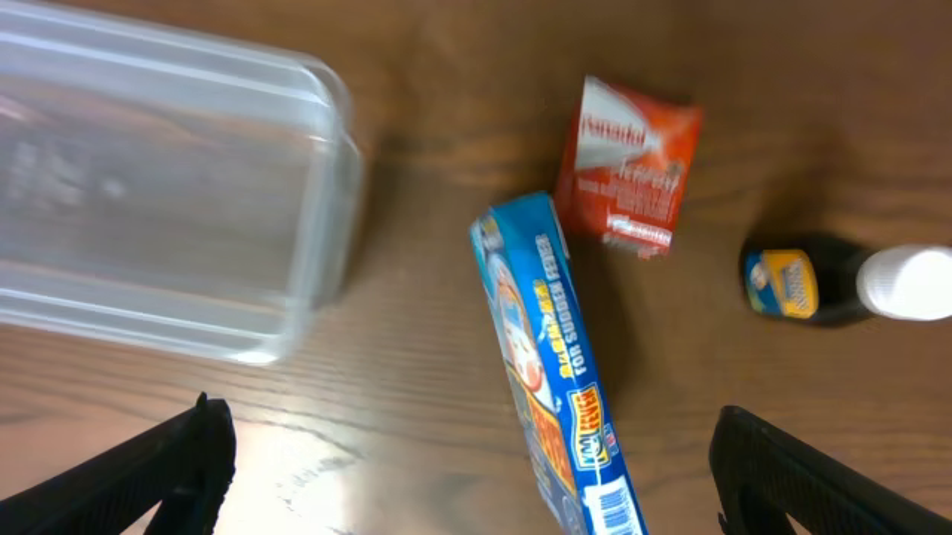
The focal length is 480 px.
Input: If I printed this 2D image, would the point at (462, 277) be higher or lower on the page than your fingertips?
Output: In the 2D image, the point at (462, 277) appears higher than the fingertips.
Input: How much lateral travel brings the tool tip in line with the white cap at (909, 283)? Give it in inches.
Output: Roughly 7.0 inches to the right.
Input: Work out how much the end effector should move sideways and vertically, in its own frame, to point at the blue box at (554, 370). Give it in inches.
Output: Move the gripper 1.3 inches to the right and 2.0 inches down.
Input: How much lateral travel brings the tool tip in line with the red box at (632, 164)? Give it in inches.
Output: Roughly 3.5 inches to the right.
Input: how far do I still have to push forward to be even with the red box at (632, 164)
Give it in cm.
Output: 19.5 centimetres forward.
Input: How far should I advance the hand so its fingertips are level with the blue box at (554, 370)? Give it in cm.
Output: 9.0 centimetres forward.
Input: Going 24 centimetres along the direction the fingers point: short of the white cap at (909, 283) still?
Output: Nope
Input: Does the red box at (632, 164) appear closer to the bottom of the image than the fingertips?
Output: Nope.
